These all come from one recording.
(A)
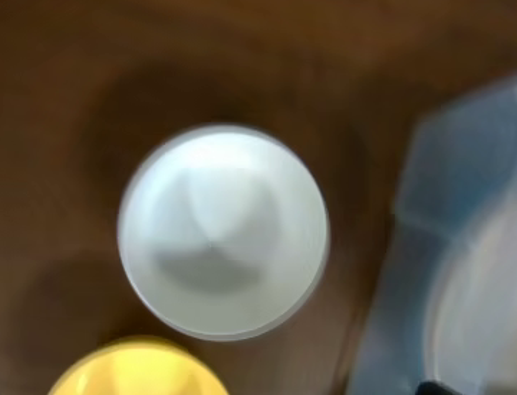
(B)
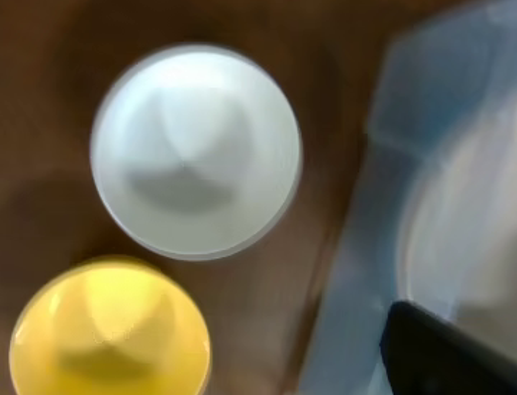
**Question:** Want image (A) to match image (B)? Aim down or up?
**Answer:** down

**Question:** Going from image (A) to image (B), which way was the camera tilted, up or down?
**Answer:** down

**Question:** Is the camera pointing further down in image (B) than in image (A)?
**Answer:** yes

